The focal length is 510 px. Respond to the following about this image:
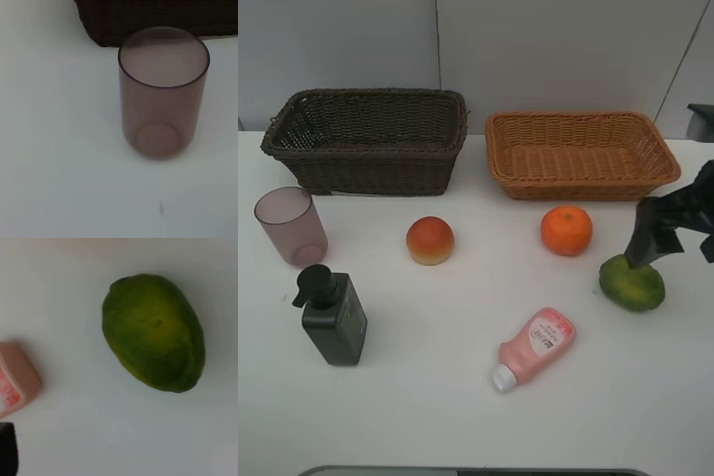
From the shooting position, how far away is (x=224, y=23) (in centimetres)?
51.3

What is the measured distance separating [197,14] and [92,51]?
0.110 m

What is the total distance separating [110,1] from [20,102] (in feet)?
0.403

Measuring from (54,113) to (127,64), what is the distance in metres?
0.106

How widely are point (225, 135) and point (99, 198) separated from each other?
0.127 m

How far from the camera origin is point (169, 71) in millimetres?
406

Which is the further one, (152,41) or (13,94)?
(13,94)

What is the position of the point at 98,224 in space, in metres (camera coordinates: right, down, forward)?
(-0.016, 0.081, 0.389)

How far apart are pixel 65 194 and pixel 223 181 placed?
0.129m

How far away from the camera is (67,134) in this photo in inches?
17.71

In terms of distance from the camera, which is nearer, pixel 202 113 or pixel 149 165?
pixel 149 165

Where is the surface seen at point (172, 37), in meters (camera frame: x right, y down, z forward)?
(0.041, -0.062, 0.393)

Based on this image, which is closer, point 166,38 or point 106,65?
point 166,38

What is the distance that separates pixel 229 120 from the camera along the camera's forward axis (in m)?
0.458

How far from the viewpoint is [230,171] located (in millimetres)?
420

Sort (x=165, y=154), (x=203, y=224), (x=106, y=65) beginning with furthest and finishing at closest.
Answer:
(x=106, y=65)
(x=165, y=154)
(x=203, y=224)

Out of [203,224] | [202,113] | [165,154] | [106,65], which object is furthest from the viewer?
[106,65]

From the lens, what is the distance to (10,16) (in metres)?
0.561

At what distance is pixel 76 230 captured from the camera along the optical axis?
385 millimetres

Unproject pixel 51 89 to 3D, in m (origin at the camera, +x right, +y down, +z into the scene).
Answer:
(-0.063, -0.027, 0.487)

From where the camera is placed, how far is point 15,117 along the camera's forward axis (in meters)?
0.465

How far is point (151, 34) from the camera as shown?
393 millimetres

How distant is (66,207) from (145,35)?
0.146 m
